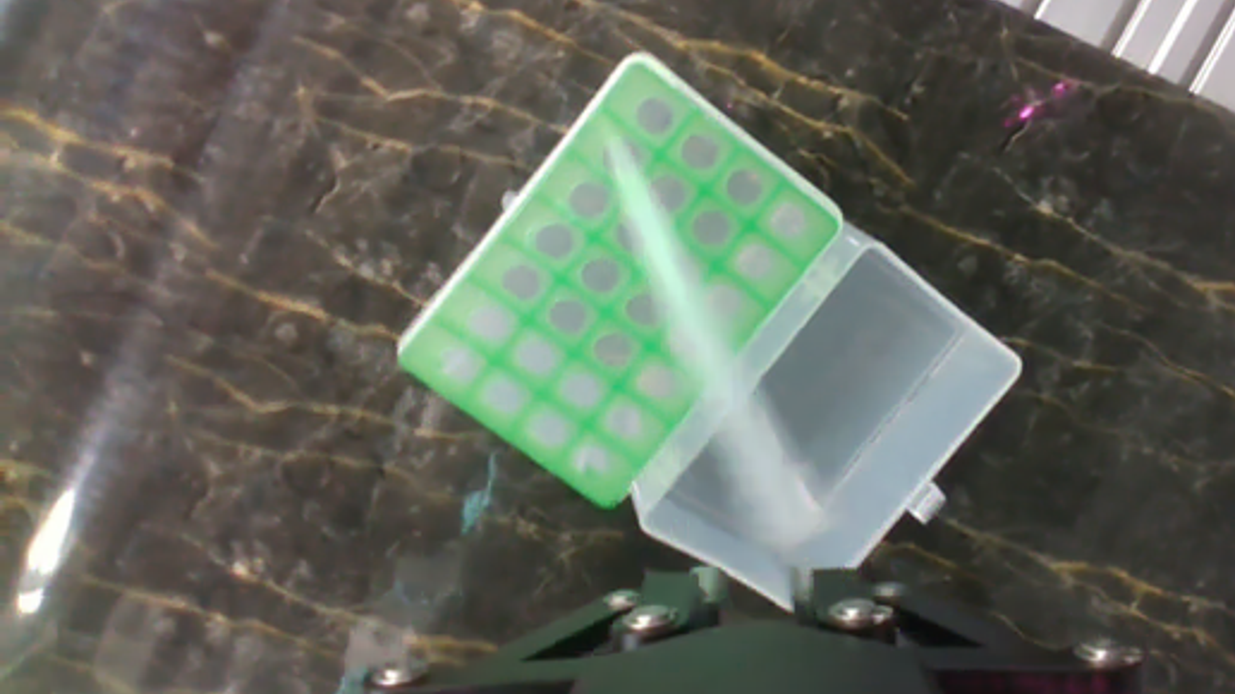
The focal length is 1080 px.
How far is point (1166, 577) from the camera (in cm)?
51.7
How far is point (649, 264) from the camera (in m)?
0.342
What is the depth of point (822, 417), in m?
0.486
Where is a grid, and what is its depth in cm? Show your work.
Pixel: (534, 343)
Edges: (499, 434), (742, 132)
Size in pixels = √((742 − 499)² + (434 − 132)²) = 388 px
Actual size ≈ 12.4 cm
Depth = focal length × actual size / size in pixels = 1080 × 12.4 / 388 = 34.5 cm
